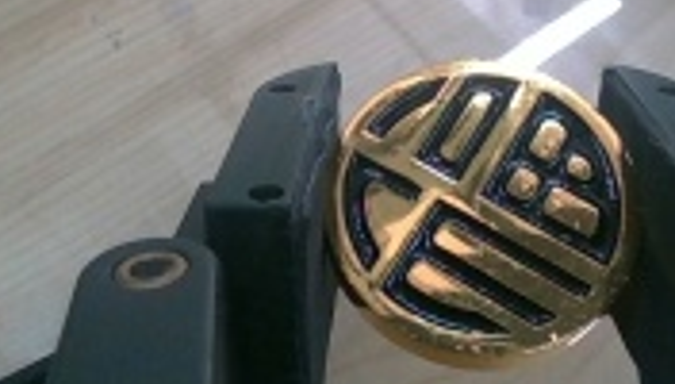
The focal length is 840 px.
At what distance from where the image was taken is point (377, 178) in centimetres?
9.4

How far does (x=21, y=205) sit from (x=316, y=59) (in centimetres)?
6.6

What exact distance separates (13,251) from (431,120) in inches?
4.02

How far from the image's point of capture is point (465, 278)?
88mm

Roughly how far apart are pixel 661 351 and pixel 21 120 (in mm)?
139

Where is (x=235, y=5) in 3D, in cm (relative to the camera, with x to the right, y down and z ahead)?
(-2.2, -4.2, 18.5)

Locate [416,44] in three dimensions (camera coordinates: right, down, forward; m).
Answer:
(0.017, -0.032, 0.178)

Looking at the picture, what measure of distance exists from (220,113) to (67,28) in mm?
41

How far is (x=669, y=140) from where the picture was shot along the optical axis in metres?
0.084

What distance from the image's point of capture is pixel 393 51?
17.8cm

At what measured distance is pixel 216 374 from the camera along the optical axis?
0.063 meters

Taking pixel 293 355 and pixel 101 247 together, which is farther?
pixel 101 247

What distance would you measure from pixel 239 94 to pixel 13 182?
0.158ft

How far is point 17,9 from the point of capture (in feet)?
0.613

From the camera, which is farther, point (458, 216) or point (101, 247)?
point (101, 247)

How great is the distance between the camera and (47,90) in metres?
0.179

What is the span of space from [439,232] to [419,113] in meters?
0.016

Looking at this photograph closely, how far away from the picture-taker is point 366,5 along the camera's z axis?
0.183m

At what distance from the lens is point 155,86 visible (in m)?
0.178

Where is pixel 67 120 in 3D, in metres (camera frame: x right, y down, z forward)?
(-0.056, -0.015, 0.176)
